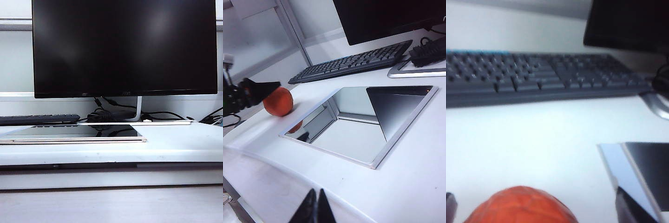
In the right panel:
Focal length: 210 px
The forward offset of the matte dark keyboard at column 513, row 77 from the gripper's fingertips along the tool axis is 8.4in.
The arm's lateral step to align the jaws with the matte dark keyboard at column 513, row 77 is 1.9in left.
